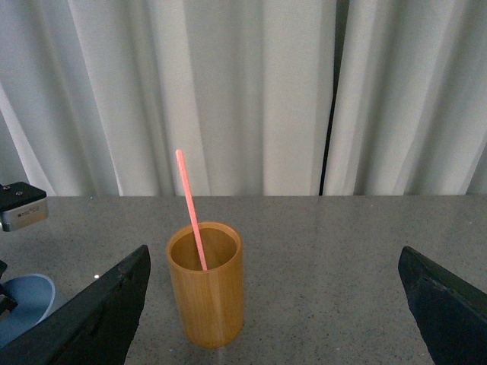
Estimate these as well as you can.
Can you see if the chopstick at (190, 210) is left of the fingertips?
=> Yes.
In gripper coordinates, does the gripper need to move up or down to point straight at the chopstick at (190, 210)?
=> Down.
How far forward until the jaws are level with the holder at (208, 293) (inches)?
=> 5.1 inches.
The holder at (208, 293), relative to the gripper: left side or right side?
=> Left.
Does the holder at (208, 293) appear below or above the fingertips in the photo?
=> Below.
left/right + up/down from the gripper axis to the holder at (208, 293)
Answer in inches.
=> 1.7 inches left, then 6.8 inches down.
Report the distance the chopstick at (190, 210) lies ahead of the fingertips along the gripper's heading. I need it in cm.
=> 20.5 centimetres.
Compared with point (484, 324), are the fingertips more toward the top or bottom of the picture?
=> Top.
